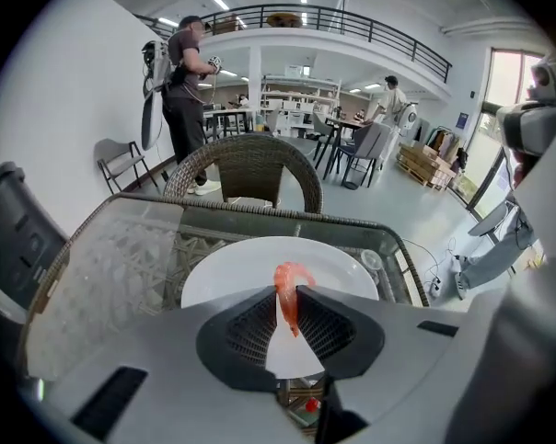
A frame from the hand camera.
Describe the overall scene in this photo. A gripper holds a pinkish-orange, shrimp-like item over a white plate on a glass-topped wicker table. Behind it is a bright, open room with chairs, tables and a few people, with a railed upper level above. Tall windows or glass doors let in light on the right.
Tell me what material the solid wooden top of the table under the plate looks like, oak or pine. Neither; the tabletop is glass.
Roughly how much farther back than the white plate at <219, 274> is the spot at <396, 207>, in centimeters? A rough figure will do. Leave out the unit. 125
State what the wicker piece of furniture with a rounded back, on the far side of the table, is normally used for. Sitting on.
